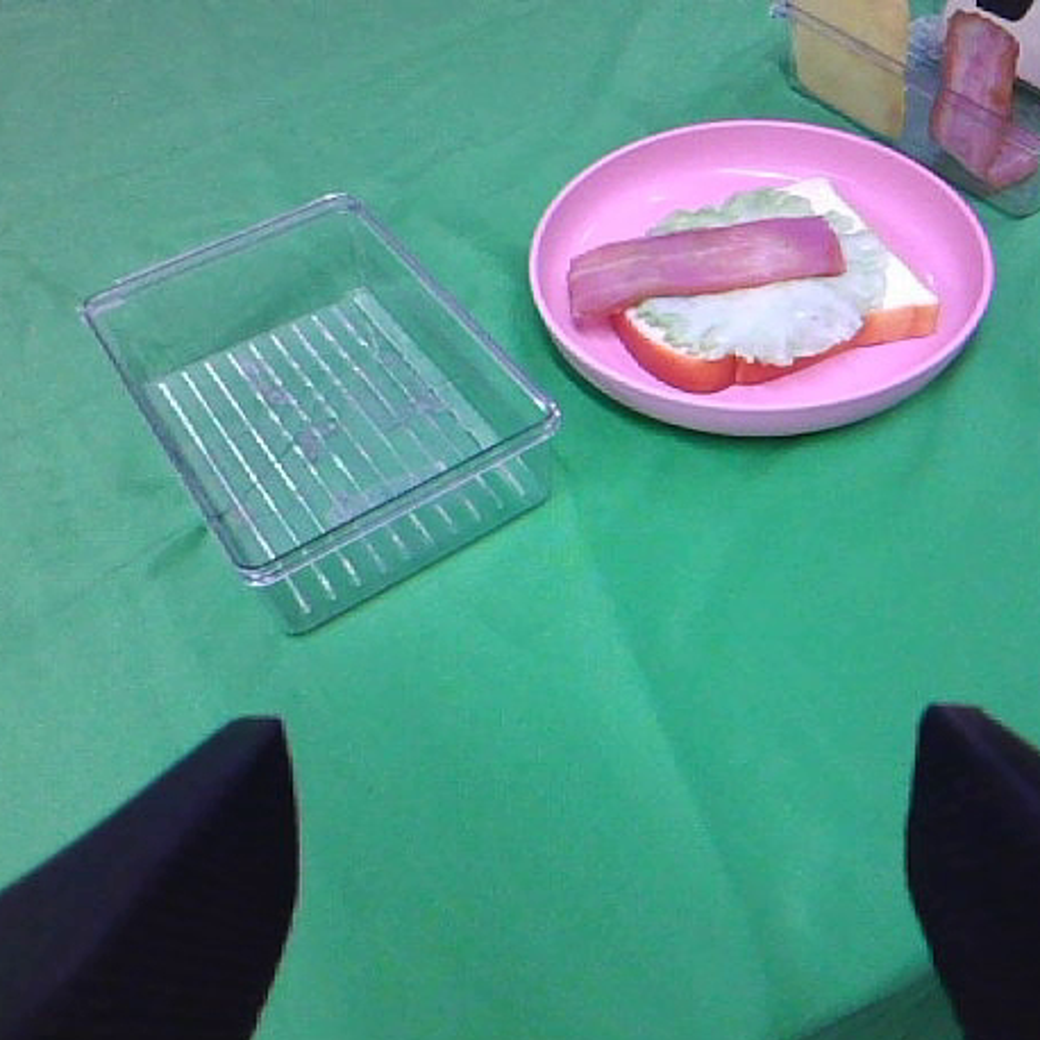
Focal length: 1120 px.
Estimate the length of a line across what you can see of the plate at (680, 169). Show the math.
Actual size ≈ 20.8 cm
Edges: (530, 278), (993, 278)
Apparent size = 993 - 530 = 463 px
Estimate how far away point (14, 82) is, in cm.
71.4
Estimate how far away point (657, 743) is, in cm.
39.2
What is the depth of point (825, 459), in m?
0.473
